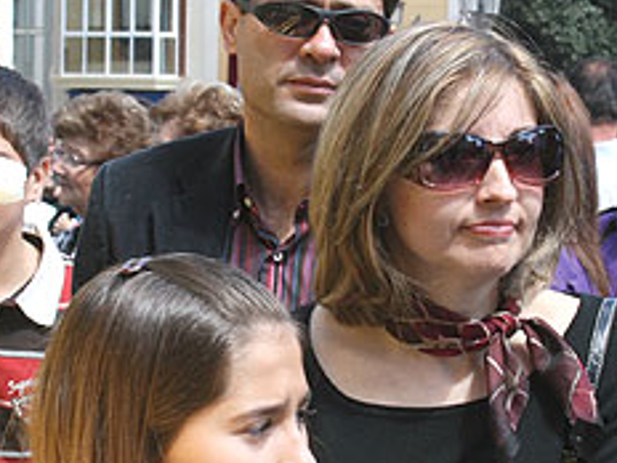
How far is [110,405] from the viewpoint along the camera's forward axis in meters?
2.42

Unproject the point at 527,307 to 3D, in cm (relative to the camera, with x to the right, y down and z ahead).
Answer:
(30, 10, 296)

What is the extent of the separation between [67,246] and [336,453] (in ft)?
16.6

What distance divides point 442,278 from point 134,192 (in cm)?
86

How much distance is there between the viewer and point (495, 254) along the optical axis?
2868 mm

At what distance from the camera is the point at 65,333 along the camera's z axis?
2521mm

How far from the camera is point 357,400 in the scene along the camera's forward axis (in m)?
2.91

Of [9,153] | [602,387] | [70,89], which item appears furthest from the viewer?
[70,89]

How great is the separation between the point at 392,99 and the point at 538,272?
0.32 metres

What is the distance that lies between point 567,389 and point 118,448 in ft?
2.23

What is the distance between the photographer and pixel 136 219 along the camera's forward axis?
358cm

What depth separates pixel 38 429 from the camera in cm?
243

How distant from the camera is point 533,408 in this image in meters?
2.85

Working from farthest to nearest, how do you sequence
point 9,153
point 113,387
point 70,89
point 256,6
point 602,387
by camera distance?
point 70,89 → point 9,153 → point 256,6 → point 602,387 → point 113,387

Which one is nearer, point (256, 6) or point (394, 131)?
point (394, 131)

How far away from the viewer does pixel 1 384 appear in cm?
422

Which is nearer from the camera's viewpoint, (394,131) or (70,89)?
(394,131)

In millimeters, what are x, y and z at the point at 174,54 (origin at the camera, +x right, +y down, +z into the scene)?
(-3084, -4062, 50696)

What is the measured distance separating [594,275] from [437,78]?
128cm

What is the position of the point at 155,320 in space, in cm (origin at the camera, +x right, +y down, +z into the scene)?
(-17, 10, 245)

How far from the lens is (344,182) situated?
2.97 m

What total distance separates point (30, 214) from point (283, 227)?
1.56m

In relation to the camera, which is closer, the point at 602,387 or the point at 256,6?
the point at 602,387
